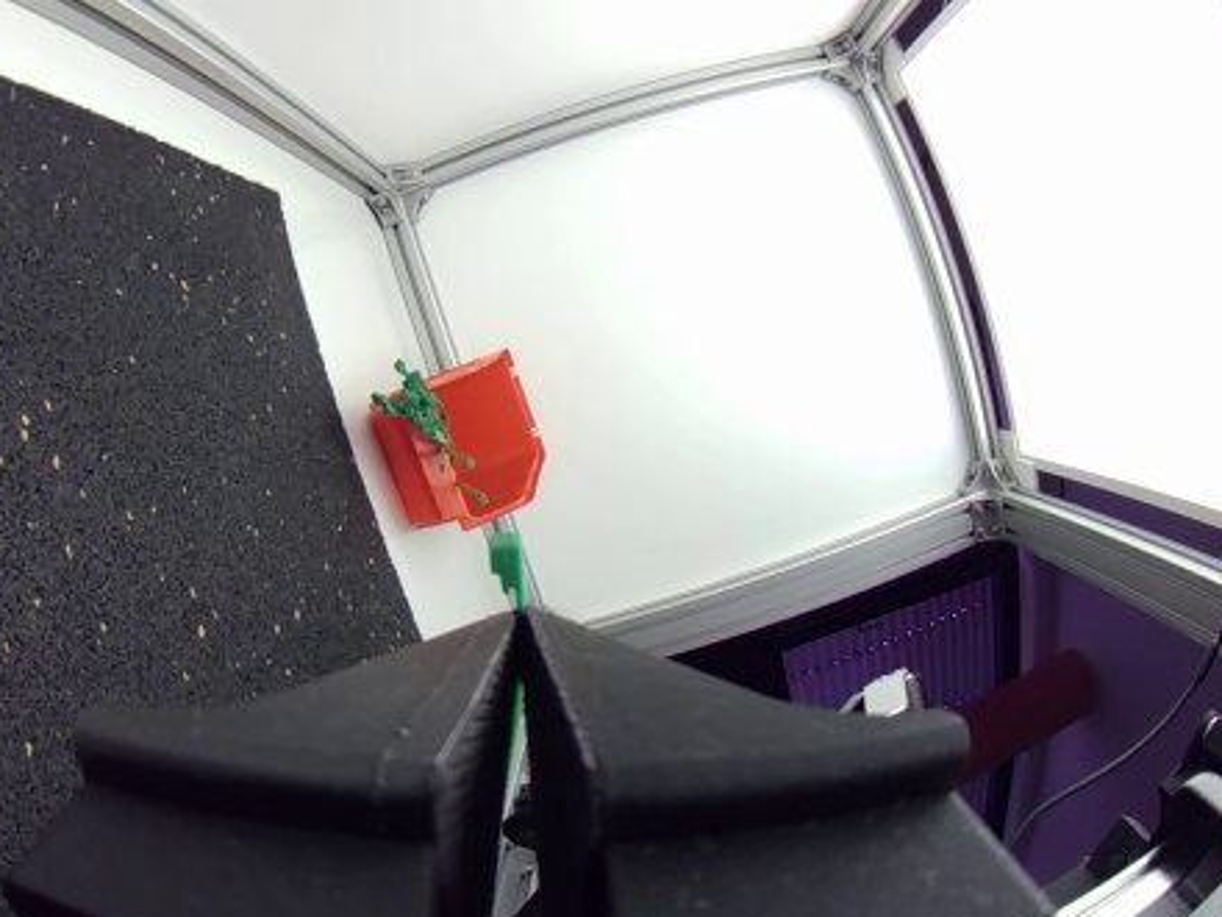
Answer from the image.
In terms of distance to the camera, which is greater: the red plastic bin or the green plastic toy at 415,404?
The red plastic bin
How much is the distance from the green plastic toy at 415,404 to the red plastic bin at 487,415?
26.4 centimetres
